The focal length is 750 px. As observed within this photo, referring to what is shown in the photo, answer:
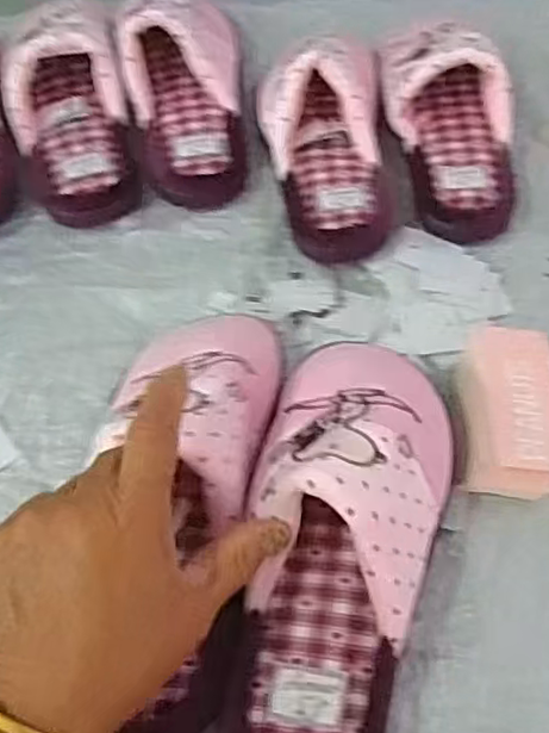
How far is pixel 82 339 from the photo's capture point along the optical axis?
0.512 m

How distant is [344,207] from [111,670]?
0.352 meters

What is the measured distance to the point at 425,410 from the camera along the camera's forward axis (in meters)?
0.397

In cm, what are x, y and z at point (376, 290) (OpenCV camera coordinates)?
(7.0, -5.2, 51.4)

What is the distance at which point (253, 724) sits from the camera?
1.099 ft

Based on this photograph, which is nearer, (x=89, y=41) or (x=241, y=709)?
(x=241, y=709)

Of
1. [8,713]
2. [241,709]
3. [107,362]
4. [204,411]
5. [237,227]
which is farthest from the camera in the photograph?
[237,227]

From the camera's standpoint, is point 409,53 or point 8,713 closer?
point 8,713

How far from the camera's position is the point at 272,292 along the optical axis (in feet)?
1.689

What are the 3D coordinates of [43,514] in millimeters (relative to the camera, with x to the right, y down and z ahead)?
(-93, 60, 308)

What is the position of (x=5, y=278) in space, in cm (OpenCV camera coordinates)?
(-18.7, -6.1, 54.3)

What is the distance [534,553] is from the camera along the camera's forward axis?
15.67 inches

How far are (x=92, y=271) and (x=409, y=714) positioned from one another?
0.359m

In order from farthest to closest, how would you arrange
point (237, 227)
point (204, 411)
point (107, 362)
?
point (237, 227), point (107, 362), point (204, 411)

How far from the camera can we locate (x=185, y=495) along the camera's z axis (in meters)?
0.396

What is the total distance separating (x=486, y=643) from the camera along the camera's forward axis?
372 mm

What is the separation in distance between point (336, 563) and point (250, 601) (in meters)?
0.047

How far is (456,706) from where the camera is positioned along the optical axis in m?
0.357

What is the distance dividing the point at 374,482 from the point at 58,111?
41.6 centimetres

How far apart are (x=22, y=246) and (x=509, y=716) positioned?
0.442 m

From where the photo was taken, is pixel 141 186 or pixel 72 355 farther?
pixel 141 186

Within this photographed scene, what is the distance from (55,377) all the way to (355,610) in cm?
25.1

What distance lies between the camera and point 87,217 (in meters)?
0.571
